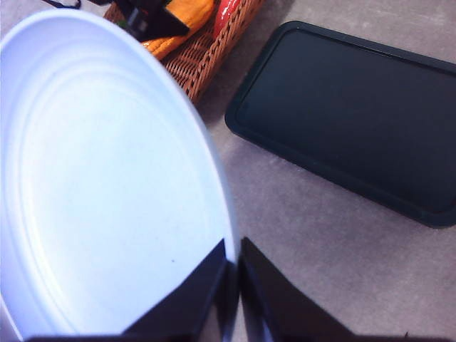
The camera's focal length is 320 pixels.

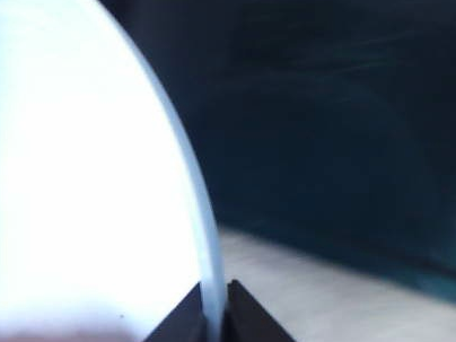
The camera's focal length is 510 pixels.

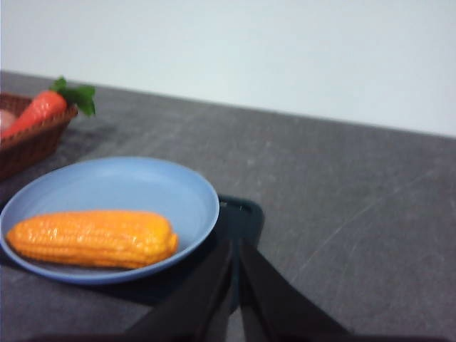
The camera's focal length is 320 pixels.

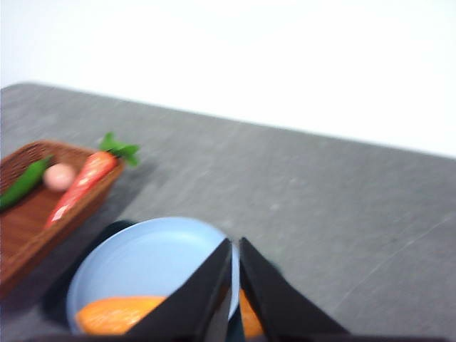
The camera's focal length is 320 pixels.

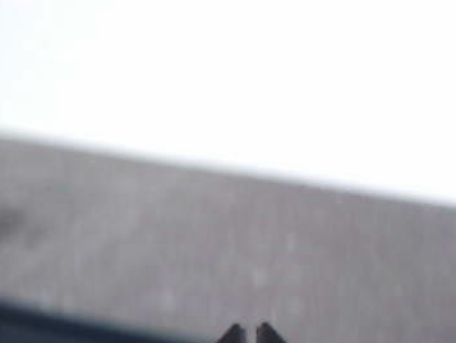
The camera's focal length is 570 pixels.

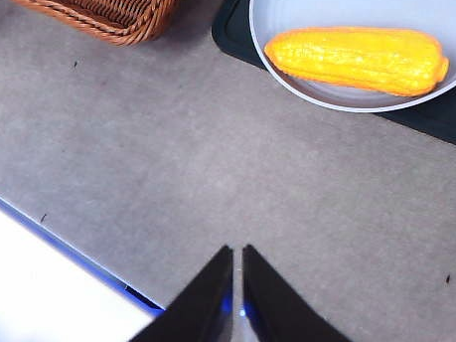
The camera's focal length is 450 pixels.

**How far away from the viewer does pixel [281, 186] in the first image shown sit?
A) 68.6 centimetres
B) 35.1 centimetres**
B)

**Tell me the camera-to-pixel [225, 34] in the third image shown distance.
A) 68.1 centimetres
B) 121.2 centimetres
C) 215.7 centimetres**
A)

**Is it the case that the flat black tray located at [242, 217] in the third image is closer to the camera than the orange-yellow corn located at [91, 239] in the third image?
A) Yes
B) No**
B)

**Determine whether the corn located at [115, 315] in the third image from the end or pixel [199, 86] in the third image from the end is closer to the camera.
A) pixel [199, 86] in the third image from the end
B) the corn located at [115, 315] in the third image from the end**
B)

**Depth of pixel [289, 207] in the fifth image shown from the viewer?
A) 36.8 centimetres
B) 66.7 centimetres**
B)

